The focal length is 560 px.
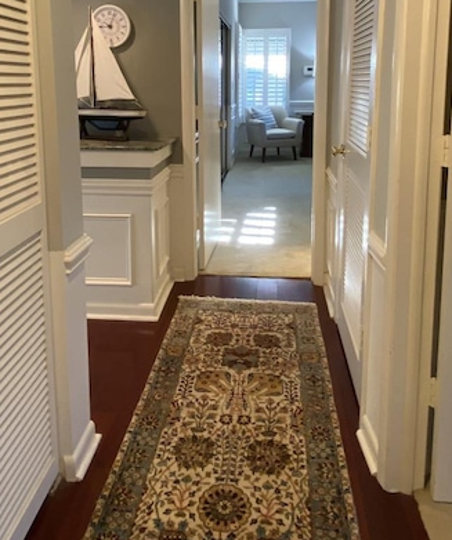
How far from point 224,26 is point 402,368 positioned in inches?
247

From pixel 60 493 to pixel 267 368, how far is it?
1.11 metres

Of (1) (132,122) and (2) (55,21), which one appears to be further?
(1) (132,122)

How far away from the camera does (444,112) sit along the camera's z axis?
1581 mm

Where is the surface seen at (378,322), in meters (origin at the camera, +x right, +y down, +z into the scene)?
(0.53, 0.17, 1.98)

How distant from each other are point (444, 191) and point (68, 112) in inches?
47.4

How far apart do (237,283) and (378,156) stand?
6.47 ft

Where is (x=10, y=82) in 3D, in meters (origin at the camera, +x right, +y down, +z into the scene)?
(-0.58, -0.51, 1.44)

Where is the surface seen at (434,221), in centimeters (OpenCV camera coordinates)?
(62, -15, 167)

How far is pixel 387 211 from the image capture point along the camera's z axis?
177cm

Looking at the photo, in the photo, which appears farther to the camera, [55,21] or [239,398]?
[239,398]

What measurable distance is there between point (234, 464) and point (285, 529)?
0.32 meters

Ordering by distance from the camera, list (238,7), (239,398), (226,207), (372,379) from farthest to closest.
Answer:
(238,7), (226,207), (239,398), (372,379)

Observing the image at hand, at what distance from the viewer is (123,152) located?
9.99ft

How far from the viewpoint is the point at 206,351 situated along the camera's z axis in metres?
2.88

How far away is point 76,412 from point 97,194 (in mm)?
1455

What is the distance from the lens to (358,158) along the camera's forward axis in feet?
7.90

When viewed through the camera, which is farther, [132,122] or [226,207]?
[226,207]

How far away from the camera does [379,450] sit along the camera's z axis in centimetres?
197

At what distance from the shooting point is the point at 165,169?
342cm

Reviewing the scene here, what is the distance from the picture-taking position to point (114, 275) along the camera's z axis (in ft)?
10.6

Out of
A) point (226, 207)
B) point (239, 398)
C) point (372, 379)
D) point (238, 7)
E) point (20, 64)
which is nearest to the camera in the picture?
point (20, 64)

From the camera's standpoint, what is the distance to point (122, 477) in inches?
79.7
